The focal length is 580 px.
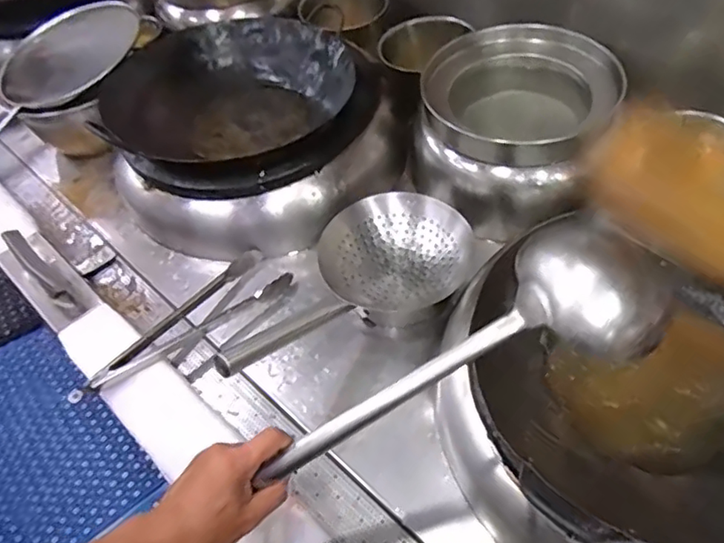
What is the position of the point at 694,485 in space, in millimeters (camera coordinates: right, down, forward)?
(366, 236, 621)

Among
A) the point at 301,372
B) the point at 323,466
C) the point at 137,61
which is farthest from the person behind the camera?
the point at 137,61

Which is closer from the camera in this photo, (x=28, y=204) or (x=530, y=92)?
(x=530, y=92)

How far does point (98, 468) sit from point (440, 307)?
1273 mm

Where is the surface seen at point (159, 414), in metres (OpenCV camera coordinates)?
(-0.292, 0.206, 0.854)

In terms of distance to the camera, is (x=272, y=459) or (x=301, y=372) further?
(x=301, y=372)

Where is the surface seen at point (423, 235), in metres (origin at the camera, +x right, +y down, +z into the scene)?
(0.100, -0.058, 0.939)

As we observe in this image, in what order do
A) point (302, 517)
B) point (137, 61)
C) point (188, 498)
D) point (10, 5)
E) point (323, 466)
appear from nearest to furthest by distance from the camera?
point (188, 498)
point (302, 517)
point (323, 466)
point (137, 61)
point (10, 5)

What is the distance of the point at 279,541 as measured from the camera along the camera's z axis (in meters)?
0.675

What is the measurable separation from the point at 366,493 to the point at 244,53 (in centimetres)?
87.6

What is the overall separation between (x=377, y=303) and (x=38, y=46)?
3.129 feet

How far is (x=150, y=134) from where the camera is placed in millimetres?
1021

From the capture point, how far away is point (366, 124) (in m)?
1.023

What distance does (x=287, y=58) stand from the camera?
1176 mm

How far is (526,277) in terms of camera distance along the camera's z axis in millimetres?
499

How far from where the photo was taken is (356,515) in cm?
72.9

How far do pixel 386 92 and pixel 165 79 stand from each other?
0.440 metres

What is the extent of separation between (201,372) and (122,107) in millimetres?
507

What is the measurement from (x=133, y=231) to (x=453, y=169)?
0.603 m

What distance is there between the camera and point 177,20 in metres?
1.338

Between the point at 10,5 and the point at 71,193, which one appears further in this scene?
the point at 10,5

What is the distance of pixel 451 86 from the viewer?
1013 millimetres

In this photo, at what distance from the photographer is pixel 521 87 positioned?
3.270ft
